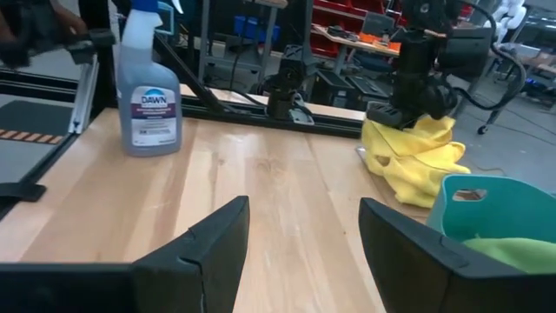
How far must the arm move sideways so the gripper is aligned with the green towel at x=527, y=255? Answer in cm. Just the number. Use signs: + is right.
26.0
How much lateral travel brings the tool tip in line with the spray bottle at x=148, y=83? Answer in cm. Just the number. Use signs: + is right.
-19.8
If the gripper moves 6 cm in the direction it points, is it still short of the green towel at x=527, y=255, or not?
Yes
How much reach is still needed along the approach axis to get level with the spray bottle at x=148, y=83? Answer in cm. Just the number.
31.4
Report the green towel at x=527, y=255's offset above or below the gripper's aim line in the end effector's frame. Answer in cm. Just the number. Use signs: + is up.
-15.1
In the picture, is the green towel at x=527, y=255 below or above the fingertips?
Below
